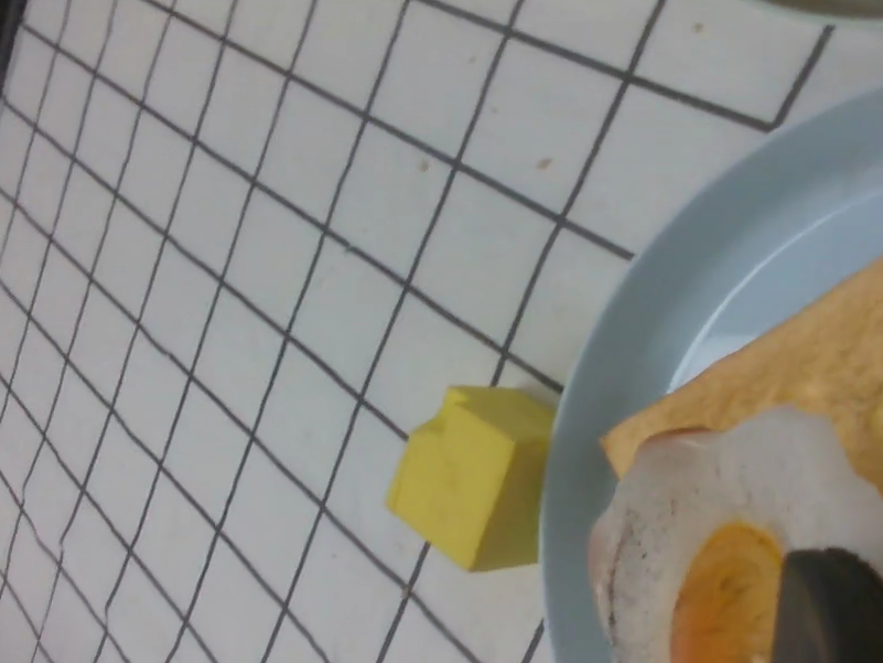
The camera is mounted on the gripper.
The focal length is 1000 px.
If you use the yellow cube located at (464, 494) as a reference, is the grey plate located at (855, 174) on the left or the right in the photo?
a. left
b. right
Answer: b
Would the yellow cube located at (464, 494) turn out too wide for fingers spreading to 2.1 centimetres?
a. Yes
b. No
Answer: a
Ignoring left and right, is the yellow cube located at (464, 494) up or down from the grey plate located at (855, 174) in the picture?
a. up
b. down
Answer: b
